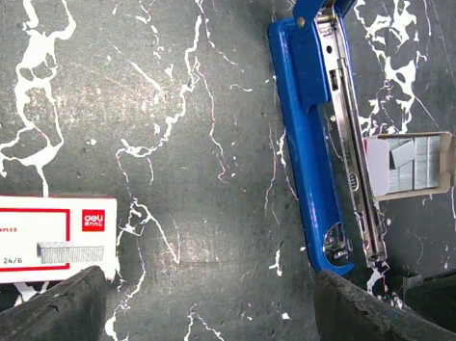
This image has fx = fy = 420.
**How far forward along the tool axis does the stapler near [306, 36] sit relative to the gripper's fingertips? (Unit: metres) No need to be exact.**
It's 0.13 metres.

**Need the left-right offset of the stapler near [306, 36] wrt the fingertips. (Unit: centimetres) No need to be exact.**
5 centimetres to the right, more or less.

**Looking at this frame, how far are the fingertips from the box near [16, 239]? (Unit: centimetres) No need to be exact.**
roughly 8 centimetres

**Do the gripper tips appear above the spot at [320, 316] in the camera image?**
Yes.

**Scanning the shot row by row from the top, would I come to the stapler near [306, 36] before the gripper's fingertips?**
Yes.

